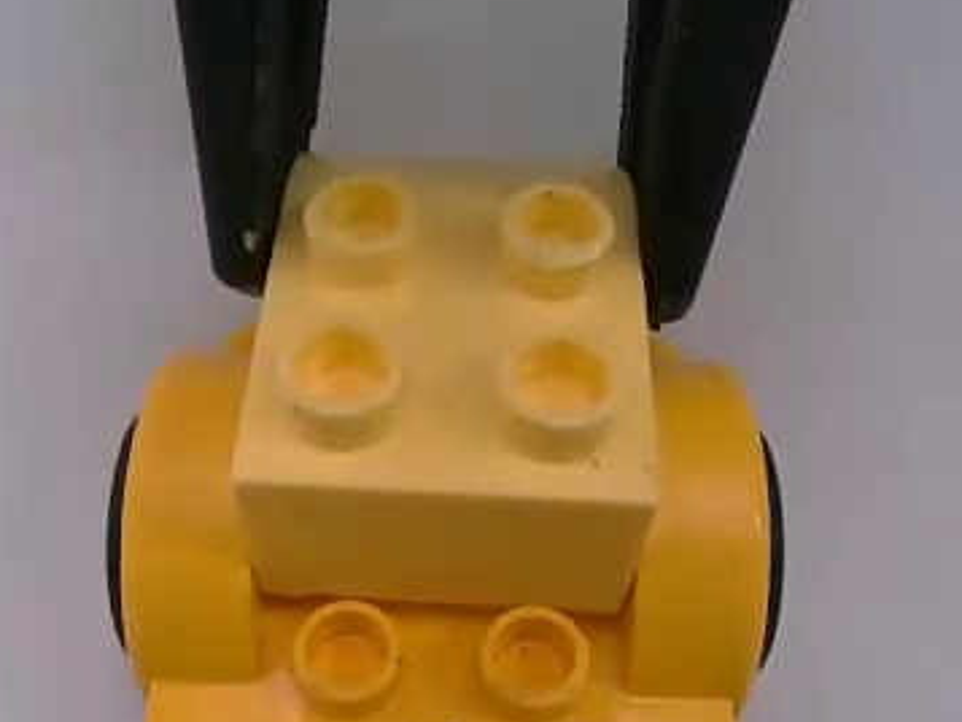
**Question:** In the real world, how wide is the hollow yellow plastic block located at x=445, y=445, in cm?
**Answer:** roughly 3.1 cm

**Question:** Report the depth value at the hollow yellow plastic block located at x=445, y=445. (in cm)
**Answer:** roughly 8.0 cm

